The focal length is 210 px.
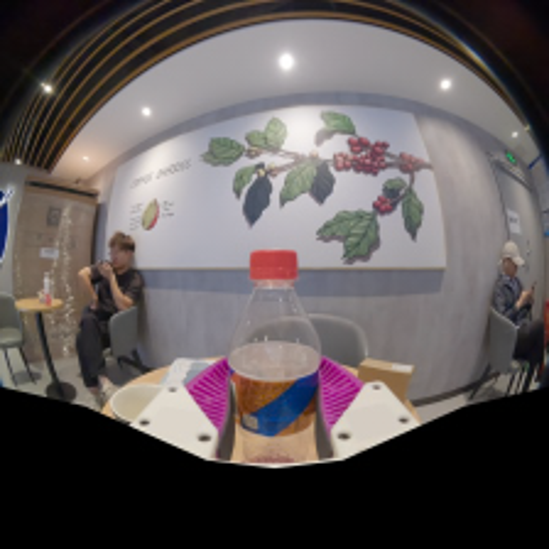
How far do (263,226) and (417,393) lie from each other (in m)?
1.628

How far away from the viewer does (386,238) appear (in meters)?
1.131

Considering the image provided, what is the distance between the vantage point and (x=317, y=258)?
1226 mm

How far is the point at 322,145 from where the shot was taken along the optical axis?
1.199 m

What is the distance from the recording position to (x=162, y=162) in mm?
1501

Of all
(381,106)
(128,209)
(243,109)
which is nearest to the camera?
(381,106)

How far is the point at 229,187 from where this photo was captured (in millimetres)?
1347

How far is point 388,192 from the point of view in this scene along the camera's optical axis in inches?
43.89

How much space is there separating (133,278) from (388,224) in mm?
1914

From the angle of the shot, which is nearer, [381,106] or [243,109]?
[381,106]

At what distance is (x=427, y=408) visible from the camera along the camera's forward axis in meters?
1.042

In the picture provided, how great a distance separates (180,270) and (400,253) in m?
1.485

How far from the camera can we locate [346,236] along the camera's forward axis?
1.185 meters

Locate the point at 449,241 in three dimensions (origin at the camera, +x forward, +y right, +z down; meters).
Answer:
(1.052, 1.167, -0.215)

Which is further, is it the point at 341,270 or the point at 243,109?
the point at 243,109

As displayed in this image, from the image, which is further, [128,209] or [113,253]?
[128,209]

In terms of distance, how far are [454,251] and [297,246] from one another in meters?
1.095

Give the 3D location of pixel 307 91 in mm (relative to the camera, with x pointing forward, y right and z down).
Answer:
(1210, 261, -1440)

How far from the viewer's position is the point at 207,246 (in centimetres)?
138.9

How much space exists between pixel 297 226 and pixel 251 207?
326 mm

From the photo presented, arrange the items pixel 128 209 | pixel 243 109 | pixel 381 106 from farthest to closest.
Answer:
pixel 128 209, pixel 243 109, pixel 381 106

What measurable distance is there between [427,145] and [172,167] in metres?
2.026

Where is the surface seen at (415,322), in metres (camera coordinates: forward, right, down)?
(1.120, 0.892, 0.308)
